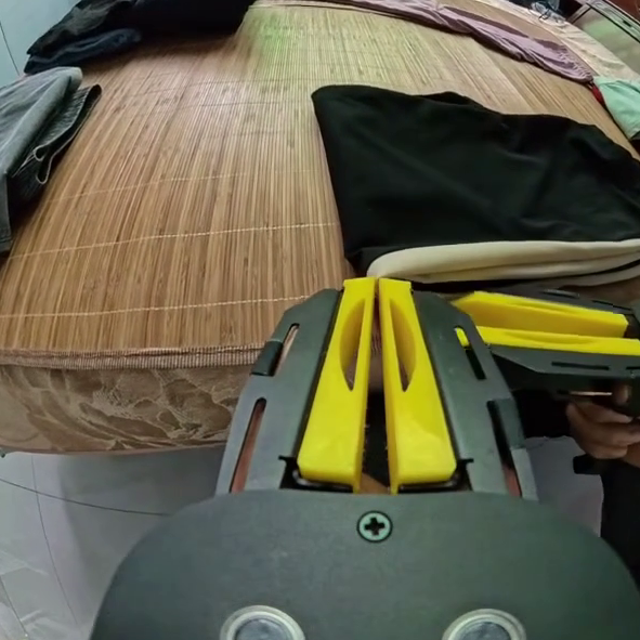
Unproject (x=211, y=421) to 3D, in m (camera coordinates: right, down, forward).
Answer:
(-0.093, 0.086, 0.247)

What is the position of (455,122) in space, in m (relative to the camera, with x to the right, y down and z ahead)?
(0.153, -0.231, 0.286)

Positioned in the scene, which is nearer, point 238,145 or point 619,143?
point 238,145

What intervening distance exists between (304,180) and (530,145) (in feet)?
0.99

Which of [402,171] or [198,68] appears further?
[198,68]

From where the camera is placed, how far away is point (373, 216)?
0.24 meters

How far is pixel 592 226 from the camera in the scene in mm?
246

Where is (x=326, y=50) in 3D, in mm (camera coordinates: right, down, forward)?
(-8, -421, 366)

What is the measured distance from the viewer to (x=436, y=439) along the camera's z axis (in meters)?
0.07

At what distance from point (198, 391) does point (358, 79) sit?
421 millimetres

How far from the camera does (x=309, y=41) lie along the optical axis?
37.5 cm

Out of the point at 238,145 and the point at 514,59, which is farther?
the point at 514,59

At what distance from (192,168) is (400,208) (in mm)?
204

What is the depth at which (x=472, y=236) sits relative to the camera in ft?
0.78

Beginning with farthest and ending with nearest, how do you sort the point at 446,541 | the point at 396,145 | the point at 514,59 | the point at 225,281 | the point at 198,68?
the point at 514,59 > the point at 198,68 > the point at 396,145 > the point at 225,281 > the point at 446,541

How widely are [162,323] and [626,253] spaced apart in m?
0.44

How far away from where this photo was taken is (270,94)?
314 mm

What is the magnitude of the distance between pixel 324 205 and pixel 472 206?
140 mm

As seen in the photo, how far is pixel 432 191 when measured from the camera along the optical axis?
252 millimetres

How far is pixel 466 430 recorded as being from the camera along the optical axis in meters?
0.07

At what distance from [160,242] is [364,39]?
494 millimetres

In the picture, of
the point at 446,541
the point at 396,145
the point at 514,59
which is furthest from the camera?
the point at 514,59

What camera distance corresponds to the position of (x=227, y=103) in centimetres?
30.5
